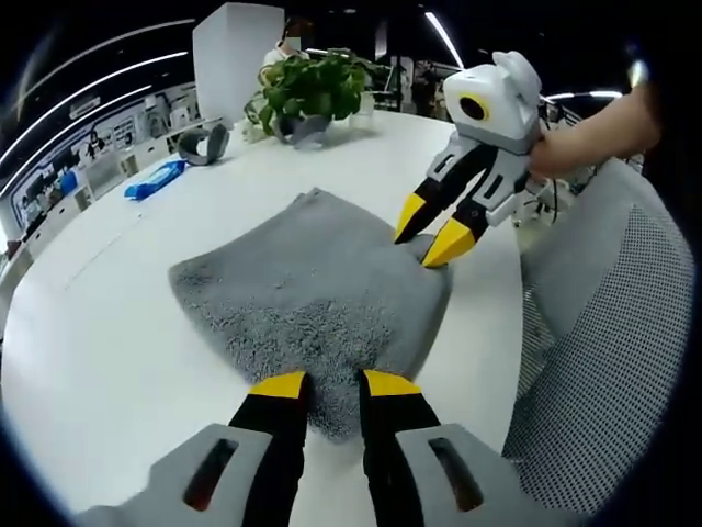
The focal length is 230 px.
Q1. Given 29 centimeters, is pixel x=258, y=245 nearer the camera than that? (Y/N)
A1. Y

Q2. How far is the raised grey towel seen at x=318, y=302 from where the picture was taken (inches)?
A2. The raised grey towel seen at x=318, y=302 sits about 6.1 inches away.

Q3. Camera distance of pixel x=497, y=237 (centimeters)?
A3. Looks like 25.8 centimeters.

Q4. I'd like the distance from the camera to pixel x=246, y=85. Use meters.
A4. 2.225 meters, roughly.

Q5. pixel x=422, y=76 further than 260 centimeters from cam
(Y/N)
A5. Y

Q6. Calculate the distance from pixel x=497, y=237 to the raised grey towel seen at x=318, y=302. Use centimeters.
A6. About 25.4 centimeters, straight-line.

